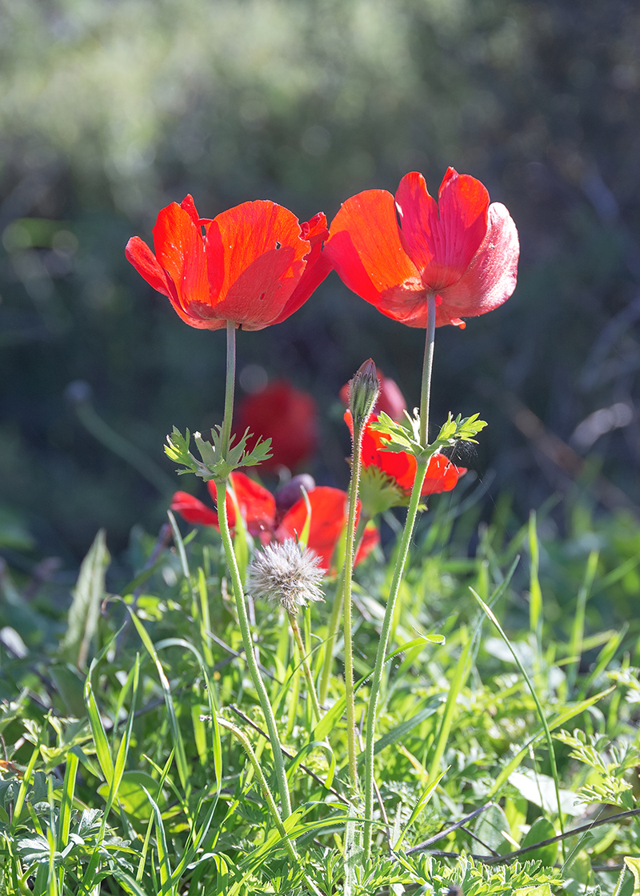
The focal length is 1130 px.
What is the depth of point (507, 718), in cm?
37.9
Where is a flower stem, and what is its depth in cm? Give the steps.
Location: (395, 577)
Edges: (364, 850), (431, 295)
Span in the image = √((431 − 364)² + (850 − 295)²) = 559 px
Actual span ≈ 13.3 cm
Distance from the camera = focal length × actual span / span in the image = 1130 × 13.3 / 559 = 26.9 cm
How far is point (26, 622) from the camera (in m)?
0.457
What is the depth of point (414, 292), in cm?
28.1
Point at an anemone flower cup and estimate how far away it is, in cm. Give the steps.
Location: (233, 262)
Edges: (131, 262), (330, 264)
Span in the image = √((330 − 131)² + (264 − 262)²) = 199 px
Actual span ≈ 4.8 cm
Distance from the camera = focal length × actual span / span in the image = 1130 × 4.8 / 199 = 27.3 cm
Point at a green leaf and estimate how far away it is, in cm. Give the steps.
Location: (87, 604)
Edges: (74, 663), (103, 529)
Span in the image = √((103 − 74)² + (663 − 529)²) = 137 px
Actual span ≈ 4.7 cm
Distance from the camera = focal length × actual span / span in the image = 1130 × 4.7 / 137 = 38.8 cm
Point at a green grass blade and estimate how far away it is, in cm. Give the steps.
Location: (537, 706)
Edges: (473, 590), (564, 857)
Span in the image = √((564 − 473)² + (857 − 590)²) = 282 px
Actual span ≈ 7.8 cm
Distance from the camera = focal length × actual span / span in the image = 1130 × 7.8 / 282 = 31.3 cm
